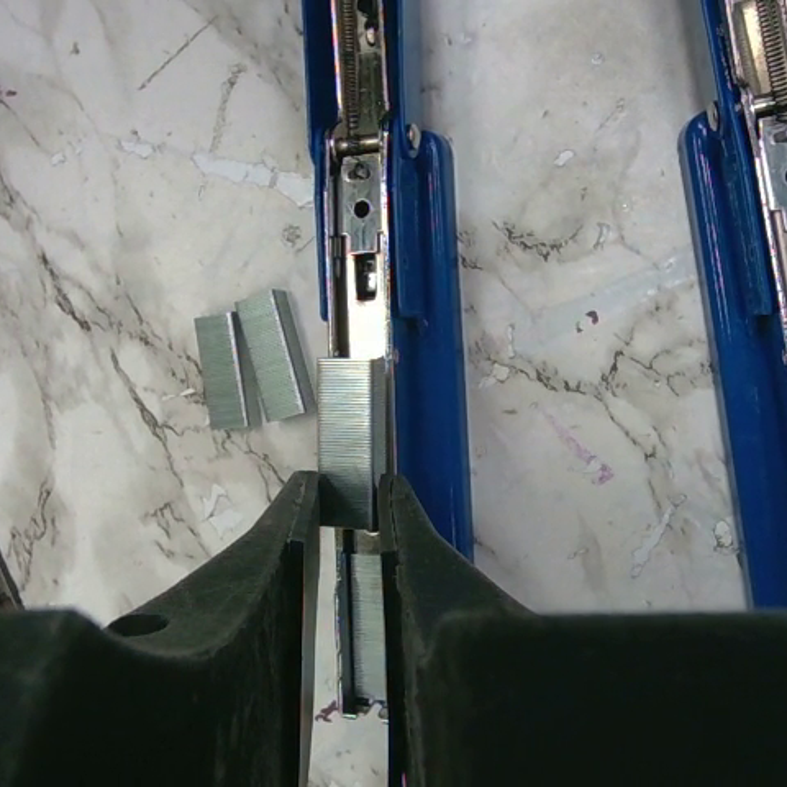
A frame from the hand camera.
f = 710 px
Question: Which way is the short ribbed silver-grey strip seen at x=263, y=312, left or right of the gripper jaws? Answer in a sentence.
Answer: The side of the gripper that the short ribbed silver-grey strip seen at x=263, y=312 is on is the left.

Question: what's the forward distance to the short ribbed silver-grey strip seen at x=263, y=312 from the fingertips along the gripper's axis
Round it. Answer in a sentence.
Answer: Counting only the direction the gripper points, the short ribbed silver-grey strip seen at x=263, y=312 is ahead of the jaw tips by 6 centimeters.

